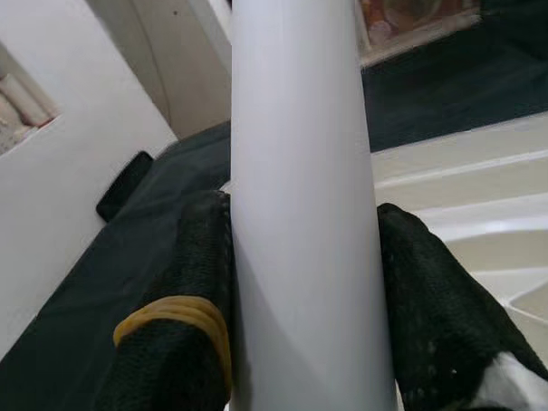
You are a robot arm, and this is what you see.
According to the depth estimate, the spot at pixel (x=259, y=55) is 8.3cm from the camera.
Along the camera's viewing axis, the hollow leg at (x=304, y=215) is 7.4cm out.
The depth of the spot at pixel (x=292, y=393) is 6.6cm.
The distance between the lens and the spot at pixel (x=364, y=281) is 7.3cm.
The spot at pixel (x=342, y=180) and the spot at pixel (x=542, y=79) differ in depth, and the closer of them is the spot at pixel (x=342, y=180).
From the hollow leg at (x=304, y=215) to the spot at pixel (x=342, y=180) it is 1.1cm.
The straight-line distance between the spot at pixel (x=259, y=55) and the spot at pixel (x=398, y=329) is 6.5cm.
